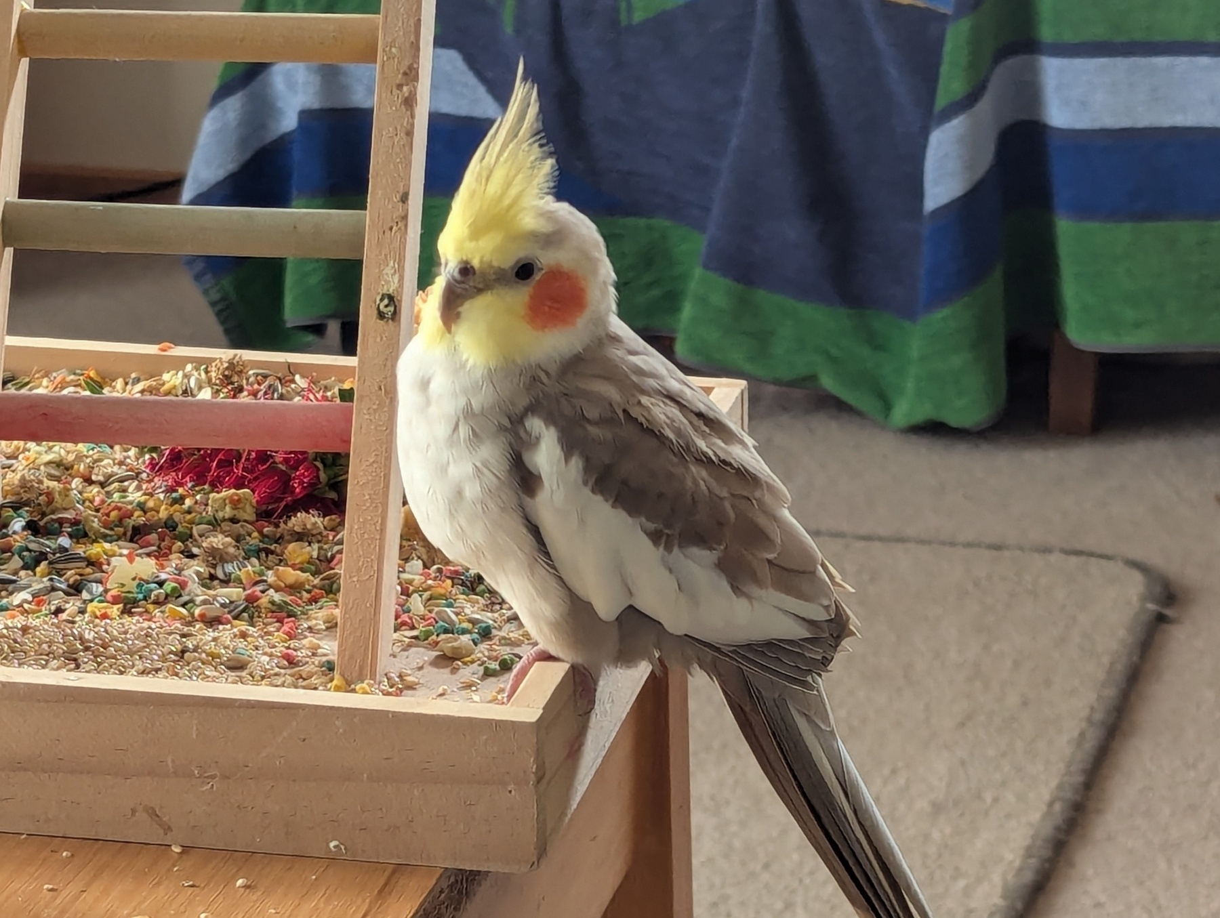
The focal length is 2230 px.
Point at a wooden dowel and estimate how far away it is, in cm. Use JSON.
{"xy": [195, 36], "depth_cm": 62.0}
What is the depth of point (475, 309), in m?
0.564
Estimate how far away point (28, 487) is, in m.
0.715
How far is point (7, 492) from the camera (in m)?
0.716
